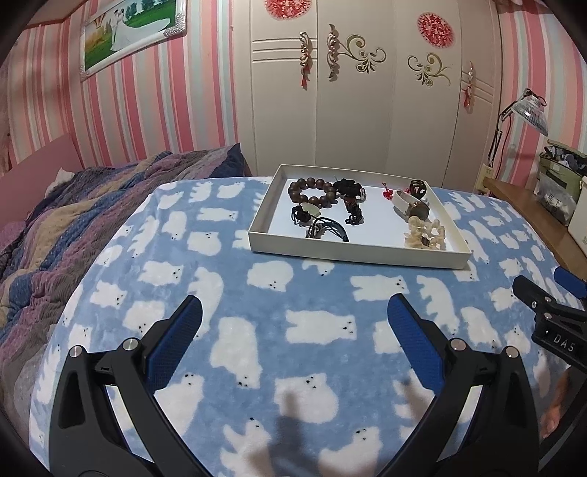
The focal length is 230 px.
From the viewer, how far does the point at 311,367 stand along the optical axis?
192 mm

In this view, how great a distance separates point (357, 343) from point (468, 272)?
22.8cm

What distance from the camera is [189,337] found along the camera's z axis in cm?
8.9

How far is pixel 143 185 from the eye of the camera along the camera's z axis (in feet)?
3.335

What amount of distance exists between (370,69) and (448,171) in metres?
0.764

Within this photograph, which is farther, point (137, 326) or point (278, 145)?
point (278, 145)

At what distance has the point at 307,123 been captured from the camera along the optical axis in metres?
1.046

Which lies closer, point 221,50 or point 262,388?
point 262,388

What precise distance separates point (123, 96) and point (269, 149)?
5.382 ft

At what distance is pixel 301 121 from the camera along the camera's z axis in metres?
1.040

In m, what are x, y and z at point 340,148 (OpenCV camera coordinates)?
(0.249, -0.451, 1.122)

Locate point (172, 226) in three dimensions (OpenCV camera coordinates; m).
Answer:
(-0.212, -0.013, 0.359)

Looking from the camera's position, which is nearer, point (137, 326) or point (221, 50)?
point (137, 326)

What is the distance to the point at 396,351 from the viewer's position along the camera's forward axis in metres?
0.198

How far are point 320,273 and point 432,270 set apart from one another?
0.556ft

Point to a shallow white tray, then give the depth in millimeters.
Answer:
(352, 252), 290 millimeters

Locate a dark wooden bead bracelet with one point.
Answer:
(312, 191)

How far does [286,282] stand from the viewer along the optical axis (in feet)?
0.906

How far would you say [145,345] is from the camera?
0.063 meters
